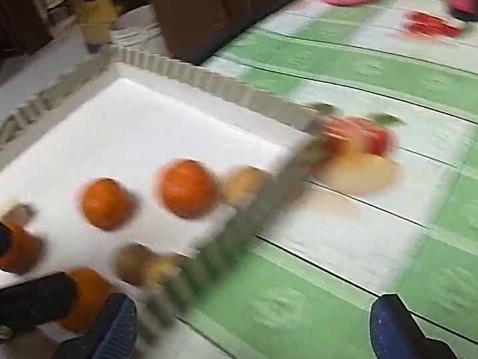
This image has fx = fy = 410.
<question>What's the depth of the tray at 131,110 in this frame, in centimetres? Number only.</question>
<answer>32.2</answer>
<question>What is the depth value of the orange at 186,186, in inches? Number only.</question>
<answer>8.7</answer>
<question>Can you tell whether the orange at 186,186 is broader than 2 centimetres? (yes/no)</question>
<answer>yes</answer>
